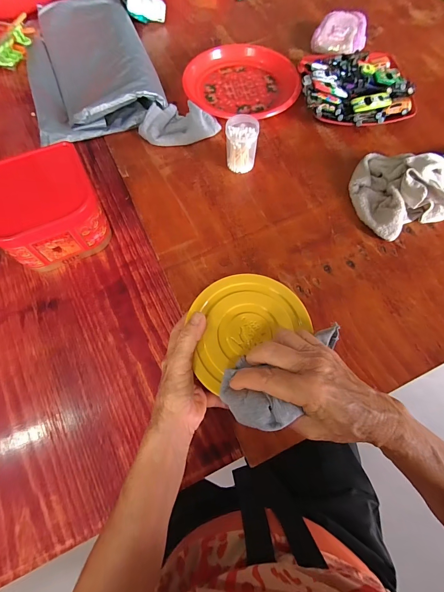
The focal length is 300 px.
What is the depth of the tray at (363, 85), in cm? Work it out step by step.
Opposite edges: (302, 92), (414, 86)
Real span ≈ 21.7 cm
Span in pixels = √((414 - 302)² + (92 - 86)²) = 112 px
Depth = focal length × real span / span in pixels = 300 × 21.7 / 112 = 58.1 cm
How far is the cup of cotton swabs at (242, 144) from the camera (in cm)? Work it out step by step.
Opposite edges: (241, 114), (241, 174)
Real span ≈ 10.2 cm
Span in pixels = 174 - 114 = 60 px
Depth = focal length × real span / span in pixels = 300 × 10.2 / 60 = 51.0 cm
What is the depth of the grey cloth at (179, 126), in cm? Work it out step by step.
Opposite edges: (138, 130), (221, 125)
Real span ≈ 15.5 cm
Span in pixels = √((221 - 138)² + (130 - 125)²) = 83 px
Depth = focal length × real span / span in pixels = 300 × 15.5 / 83 = 56.0 cm
